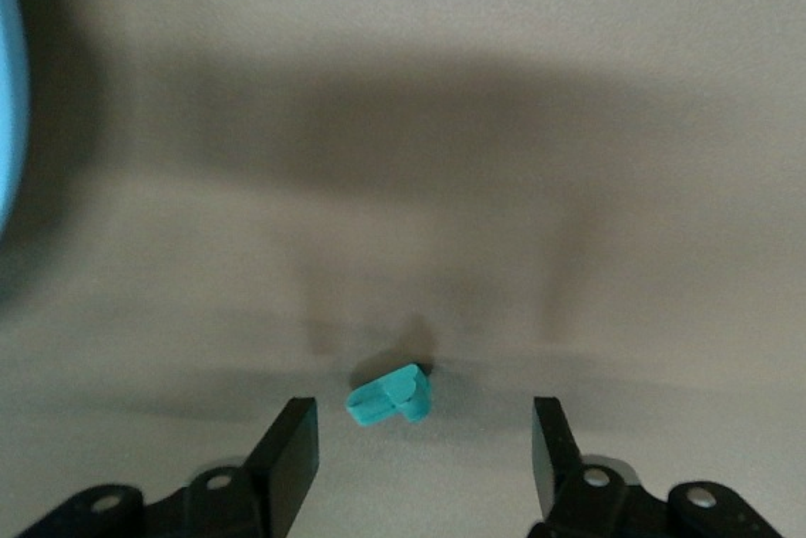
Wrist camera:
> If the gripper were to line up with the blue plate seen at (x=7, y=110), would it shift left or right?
left
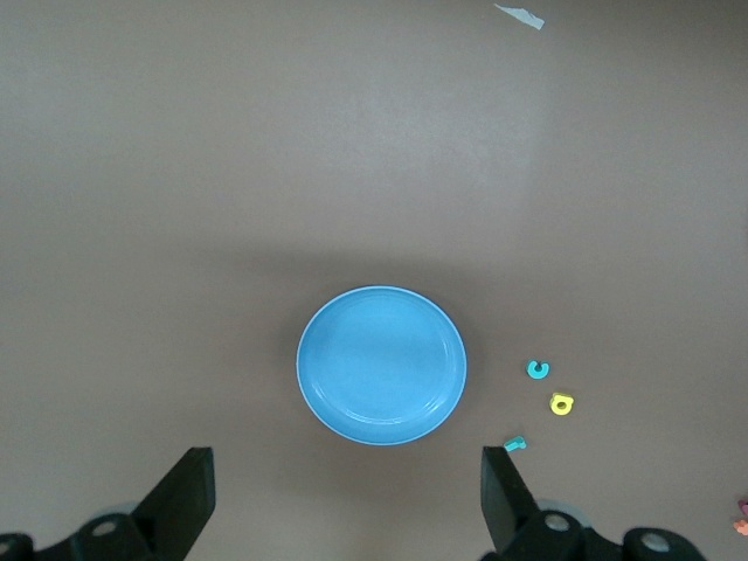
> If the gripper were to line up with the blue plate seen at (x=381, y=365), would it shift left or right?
right
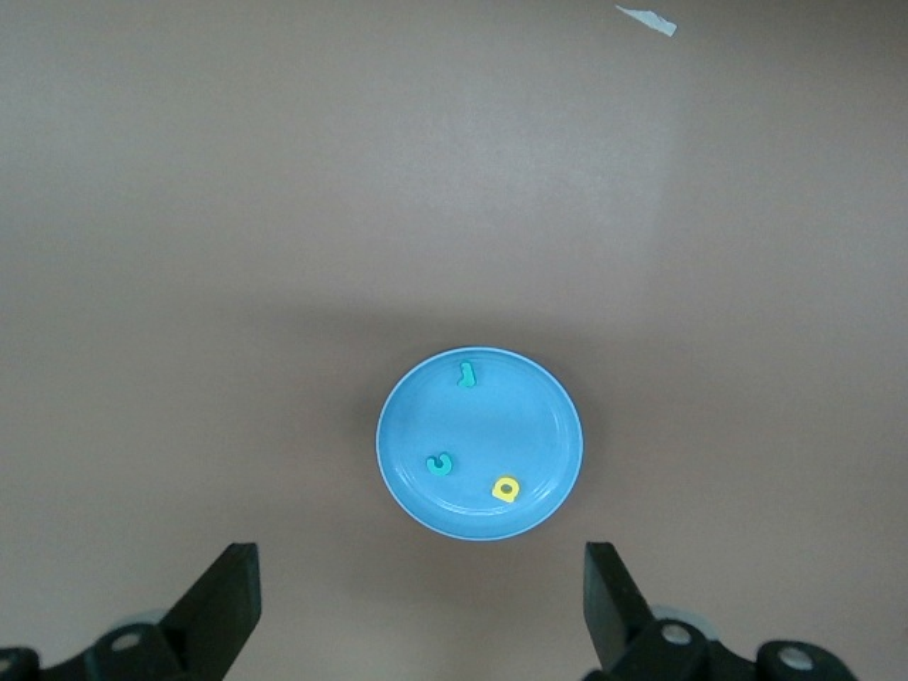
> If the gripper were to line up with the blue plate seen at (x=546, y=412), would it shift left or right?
right
